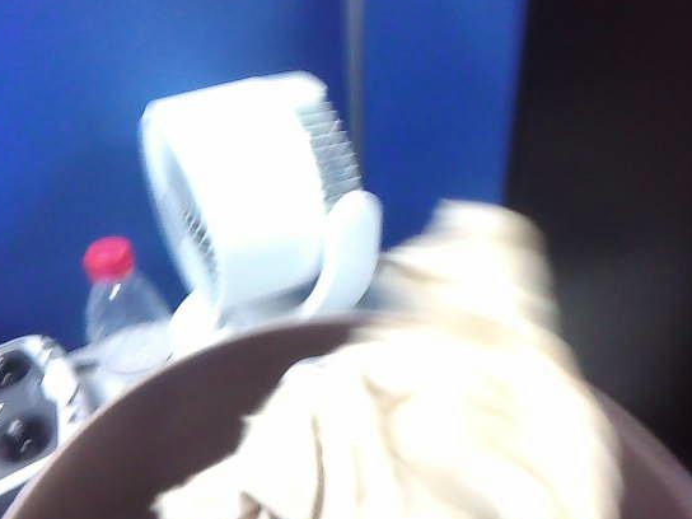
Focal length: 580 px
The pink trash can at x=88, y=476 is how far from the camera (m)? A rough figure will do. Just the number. 0.19
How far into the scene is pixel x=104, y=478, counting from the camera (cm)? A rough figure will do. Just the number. 20
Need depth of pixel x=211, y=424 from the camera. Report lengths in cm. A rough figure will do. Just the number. 23
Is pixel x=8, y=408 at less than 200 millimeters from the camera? nope
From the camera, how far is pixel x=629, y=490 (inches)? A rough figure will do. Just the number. 7
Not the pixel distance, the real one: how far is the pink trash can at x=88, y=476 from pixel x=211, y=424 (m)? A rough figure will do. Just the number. 0.05
